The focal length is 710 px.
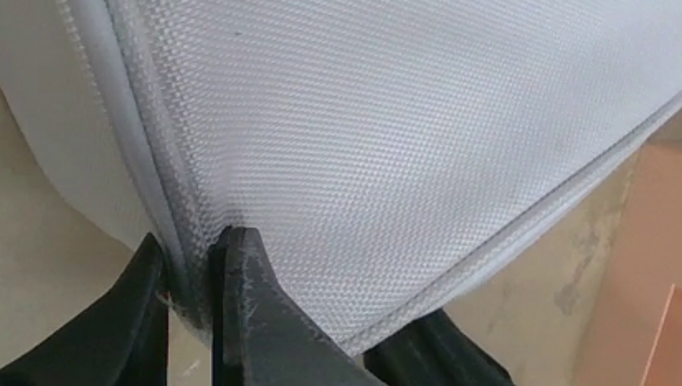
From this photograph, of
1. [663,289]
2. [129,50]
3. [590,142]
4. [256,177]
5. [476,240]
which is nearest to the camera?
[129,50]

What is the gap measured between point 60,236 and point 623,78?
6.95 inches

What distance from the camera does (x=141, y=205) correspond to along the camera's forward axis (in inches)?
5.23

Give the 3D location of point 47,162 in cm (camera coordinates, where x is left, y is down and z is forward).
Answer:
(8.1, -0.8, 18.7)

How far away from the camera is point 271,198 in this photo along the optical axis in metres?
0.143

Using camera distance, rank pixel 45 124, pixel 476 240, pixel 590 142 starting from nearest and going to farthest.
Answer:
pixel 45 124
pixel 476 240
pixel 590 142

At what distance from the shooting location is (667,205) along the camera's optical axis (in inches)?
18.96

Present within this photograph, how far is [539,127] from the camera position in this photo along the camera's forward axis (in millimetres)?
195

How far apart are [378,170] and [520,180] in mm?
54

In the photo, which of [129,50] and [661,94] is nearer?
[129,50]

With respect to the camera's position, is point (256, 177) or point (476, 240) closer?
point (256, 177)

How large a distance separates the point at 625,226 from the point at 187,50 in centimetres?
44.1

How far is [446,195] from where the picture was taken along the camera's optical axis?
0.178 meters

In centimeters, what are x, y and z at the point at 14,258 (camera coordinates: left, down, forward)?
(10.0, 2.0, 20.9)

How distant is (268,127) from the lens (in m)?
0.136

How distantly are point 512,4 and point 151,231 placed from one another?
0.100 m

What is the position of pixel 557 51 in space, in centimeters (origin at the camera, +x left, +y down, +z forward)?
(-5.5, -3.7, 18.9)

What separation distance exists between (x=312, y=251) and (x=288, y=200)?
15 millimetres

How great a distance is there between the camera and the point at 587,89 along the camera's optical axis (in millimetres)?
204

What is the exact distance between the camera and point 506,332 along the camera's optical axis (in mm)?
445

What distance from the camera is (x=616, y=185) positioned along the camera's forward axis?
482 mm

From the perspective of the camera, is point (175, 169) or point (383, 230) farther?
point (383, 230)

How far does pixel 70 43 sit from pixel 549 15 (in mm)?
120
